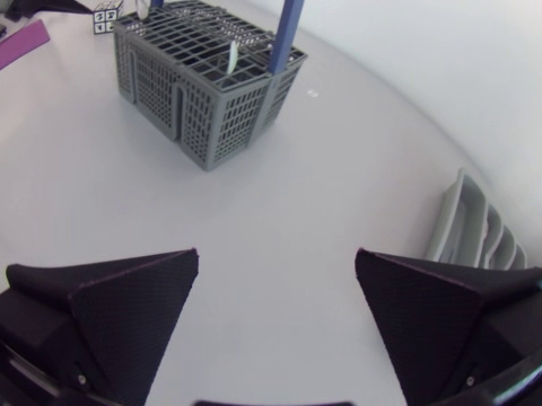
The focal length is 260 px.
camera-to-surface at (x=227, y=249) minus camera-to-surface at (x=194, y=396) in inches?
Answer: ~3.2 inches
Who's closer to the camera, the surface at (x=372, y=165) or the surface at (x=392, y=19)?
Answer: The surface at (x=372, y=165)
How far back from the lens is the surface at (x=489, y=195) in inches?
Answer: ~19.8 inches
Need the camera-distance difference: the surface at (x=401, y=178) minus the surface at (x=253, y=60). (in inches)
Answer: ~6.5 inches
Taking depth into account, what's the distance between the surface at (x=194, y=396) and the surface at (x=253, y=60) in inches?
Answer: ~13.0 inches
How far off is the surface at (x=227, y=249) from the surface at (x=392, y=19) in inches?
Answer: ~24.8 inches
